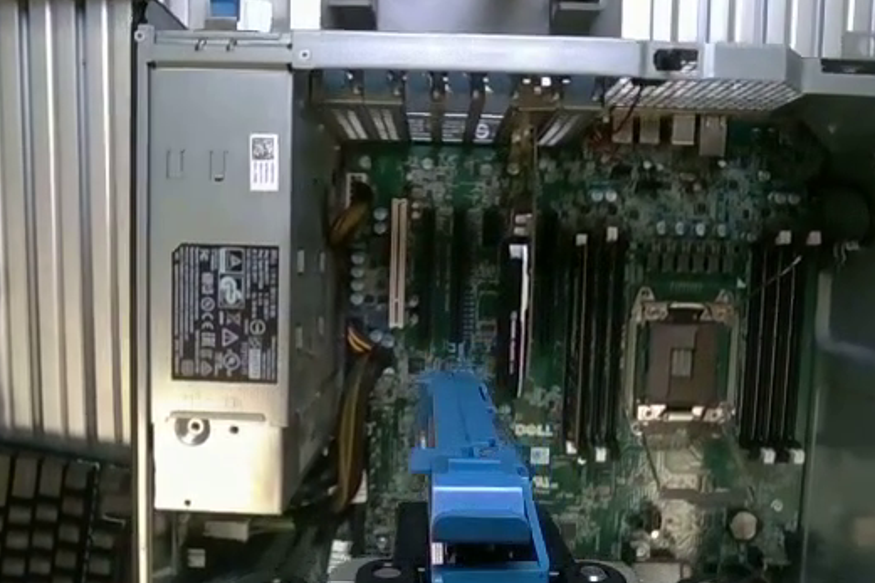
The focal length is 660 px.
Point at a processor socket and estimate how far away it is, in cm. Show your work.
Position in the image: (684, 341)
Endpoints: (679, 420), (686, 301)
Size in the image = sqrt((686 - 679)**2 + (420 - 301)**2) = 119 px
Actual size ~ 8.2 cm
Depth = focal length * actual size / size in the image = 660 * 8.2 / 119 = 45.5 cm
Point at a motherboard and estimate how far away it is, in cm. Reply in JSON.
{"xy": [620, 278], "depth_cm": 44.8}
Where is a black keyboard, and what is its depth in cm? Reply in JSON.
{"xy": [39, 572], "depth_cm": 46.2}
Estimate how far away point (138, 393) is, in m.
0.31
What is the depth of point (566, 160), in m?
0.45
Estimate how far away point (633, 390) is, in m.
0.46
